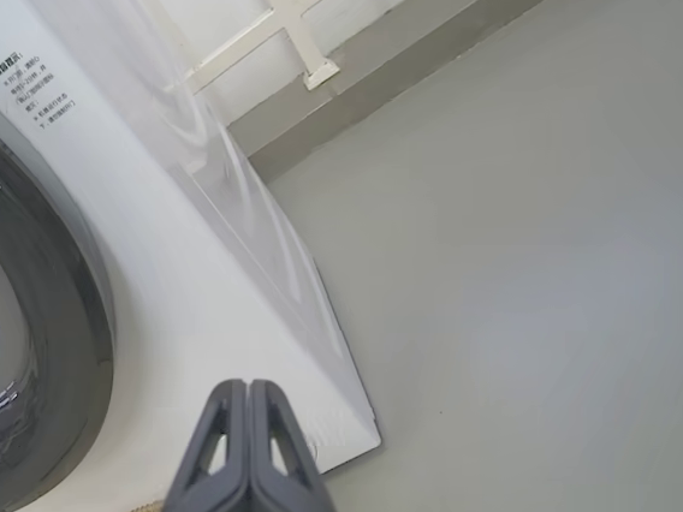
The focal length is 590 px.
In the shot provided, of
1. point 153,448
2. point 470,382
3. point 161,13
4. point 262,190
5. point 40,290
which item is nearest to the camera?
point 40,290

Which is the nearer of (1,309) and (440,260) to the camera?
(1,309)

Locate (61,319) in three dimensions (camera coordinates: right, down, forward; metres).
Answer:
(-0.190, 0.043, 0.377)

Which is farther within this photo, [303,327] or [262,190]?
[262,190]

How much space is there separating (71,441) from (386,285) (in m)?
0.466

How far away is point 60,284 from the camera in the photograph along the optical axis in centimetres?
36.4

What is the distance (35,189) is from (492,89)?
0.870 meters

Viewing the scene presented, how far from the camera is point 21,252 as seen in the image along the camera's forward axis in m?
0.352

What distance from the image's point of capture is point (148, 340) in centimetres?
45.9

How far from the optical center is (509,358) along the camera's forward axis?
0.623 m

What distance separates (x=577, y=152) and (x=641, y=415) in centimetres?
40.1

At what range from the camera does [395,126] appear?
1139mm

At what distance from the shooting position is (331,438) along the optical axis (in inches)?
22.28

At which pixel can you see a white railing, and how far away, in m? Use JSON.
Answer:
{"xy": [290, 1], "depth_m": 1.077}

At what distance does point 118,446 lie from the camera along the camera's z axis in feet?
1.673

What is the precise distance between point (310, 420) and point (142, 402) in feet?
0.518

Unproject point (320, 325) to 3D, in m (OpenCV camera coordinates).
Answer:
(-0.021, 0.070, 0.592)

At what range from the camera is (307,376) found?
20.30 inches
